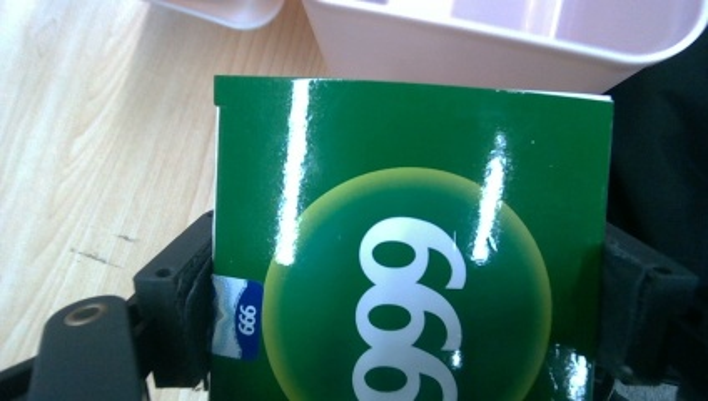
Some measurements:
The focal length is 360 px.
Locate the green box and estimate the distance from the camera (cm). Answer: column 409, row 251, 7.1 centimetres
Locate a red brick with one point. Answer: I can't spot any red brick.
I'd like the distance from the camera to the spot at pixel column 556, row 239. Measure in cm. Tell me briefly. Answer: The distance from the camera to the spot at pixel column 556, row 239 is 7.1 centimetres.
